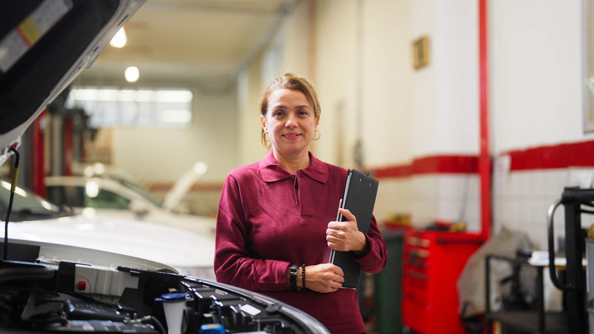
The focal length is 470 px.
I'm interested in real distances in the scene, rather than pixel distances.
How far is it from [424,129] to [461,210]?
0.78 metres

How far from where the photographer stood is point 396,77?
16.0 ft

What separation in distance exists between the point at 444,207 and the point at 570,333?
177 centimetres

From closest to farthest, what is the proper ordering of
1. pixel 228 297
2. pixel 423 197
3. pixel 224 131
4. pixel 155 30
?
pixel 228 297 → pixel 423 197 → pixel 155 30 → pixel 224 131

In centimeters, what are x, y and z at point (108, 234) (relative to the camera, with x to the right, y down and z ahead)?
(-118, 42, 293)

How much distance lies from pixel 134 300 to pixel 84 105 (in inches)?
511

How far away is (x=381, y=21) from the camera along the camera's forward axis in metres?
5.20

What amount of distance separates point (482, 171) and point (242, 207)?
9.65ft

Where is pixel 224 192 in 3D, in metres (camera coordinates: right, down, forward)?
(-0.21, 0.07, 1.37)

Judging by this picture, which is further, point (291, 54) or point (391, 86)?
point (291, 54)

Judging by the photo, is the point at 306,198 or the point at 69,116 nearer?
the point at 306,198

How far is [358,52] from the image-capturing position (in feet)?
19.1

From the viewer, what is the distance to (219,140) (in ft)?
46.1

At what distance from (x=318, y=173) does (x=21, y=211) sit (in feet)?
7.36

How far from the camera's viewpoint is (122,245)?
2.77 metres

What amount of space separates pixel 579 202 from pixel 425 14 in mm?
2580

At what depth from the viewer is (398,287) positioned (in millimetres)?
4055

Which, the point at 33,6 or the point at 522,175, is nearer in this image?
the point at 33,6

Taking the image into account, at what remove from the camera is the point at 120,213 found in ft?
15.5

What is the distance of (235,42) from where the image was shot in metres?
10.2

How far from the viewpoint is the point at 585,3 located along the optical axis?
9.00 ft

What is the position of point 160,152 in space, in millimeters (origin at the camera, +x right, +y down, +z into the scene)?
(-3953, -429, 13523)

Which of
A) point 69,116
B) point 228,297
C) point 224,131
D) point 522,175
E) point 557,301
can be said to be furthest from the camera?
point 224,131
